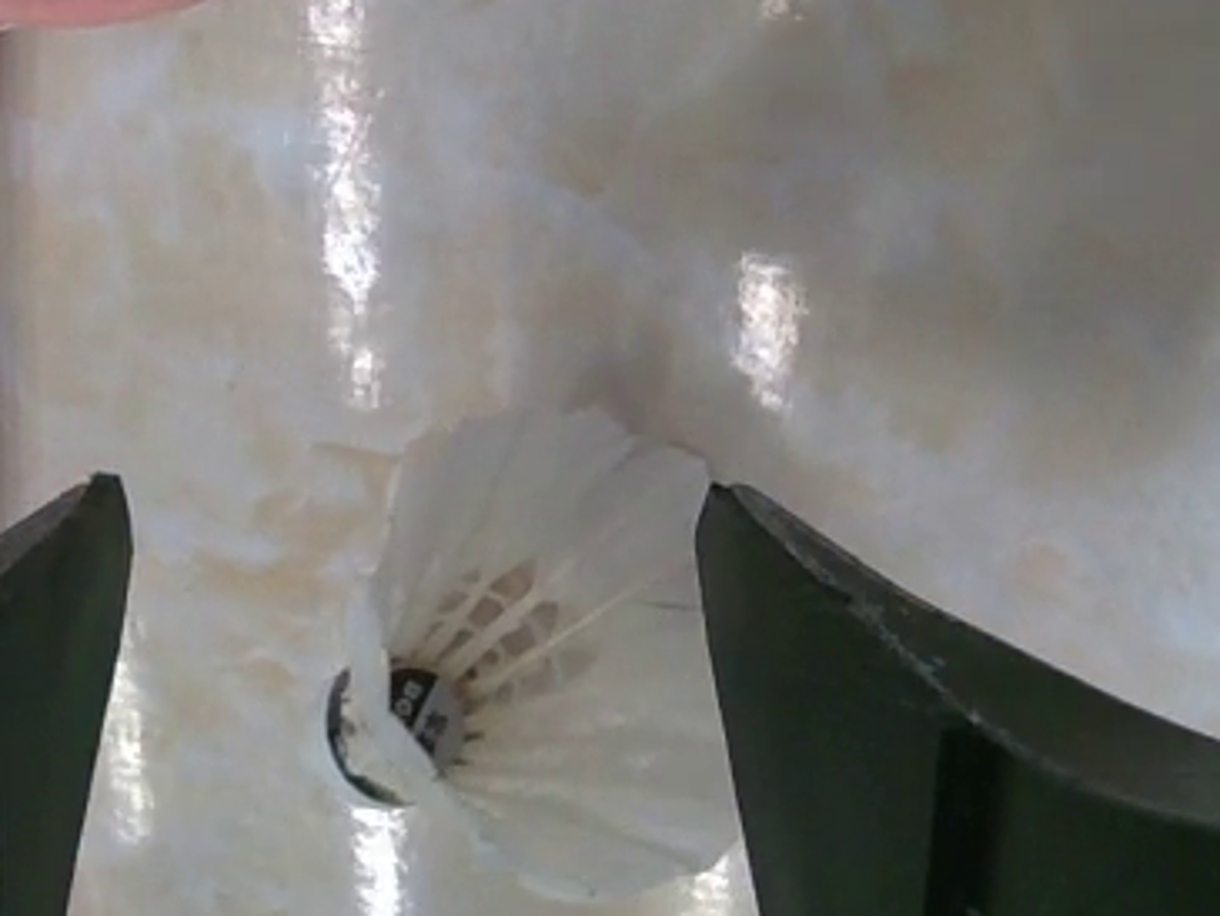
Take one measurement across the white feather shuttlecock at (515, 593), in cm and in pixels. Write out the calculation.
True size ≈ 6.2 cm
Endpoints: (501, 416), (541, 889)
Apparent size = √((541 − 501)² + (889 − 416)²) = 475 px
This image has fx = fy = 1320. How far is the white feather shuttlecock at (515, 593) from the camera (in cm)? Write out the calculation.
Depth = focal length × true size ÷ apparent size = 1320 × 6.2 ÷ 475 = 17.2 cm
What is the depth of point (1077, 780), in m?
0.070
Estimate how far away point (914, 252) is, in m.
0.166
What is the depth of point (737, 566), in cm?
13.2
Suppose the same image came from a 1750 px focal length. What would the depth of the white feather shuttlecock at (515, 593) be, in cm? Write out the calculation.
Depth = focal length × true size ÷ apparent size = 1750 × 6.2 ÷ 475 = 22.8 cm
